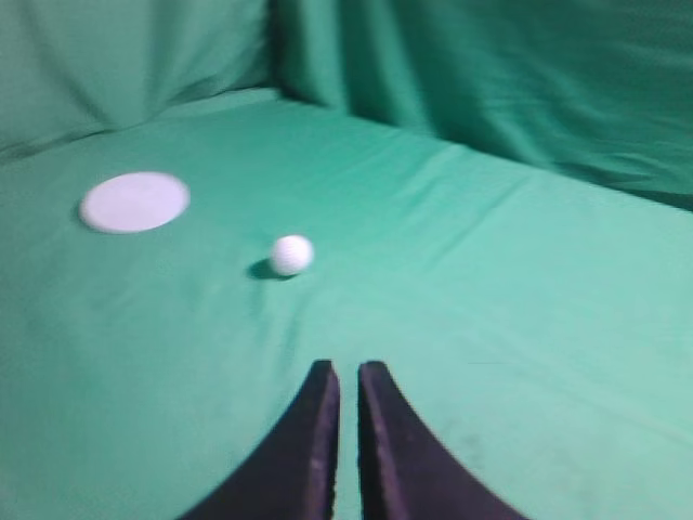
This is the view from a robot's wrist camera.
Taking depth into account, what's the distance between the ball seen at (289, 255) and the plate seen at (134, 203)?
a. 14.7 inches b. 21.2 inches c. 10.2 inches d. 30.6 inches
c
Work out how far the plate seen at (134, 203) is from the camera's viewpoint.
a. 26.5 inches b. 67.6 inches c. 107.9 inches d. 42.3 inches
a
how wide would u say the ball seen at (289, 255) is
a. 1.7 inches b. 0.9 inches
a
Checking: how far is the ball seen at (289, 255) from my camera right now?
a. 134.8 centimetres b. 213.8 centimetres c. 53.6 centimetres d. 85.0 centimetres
c
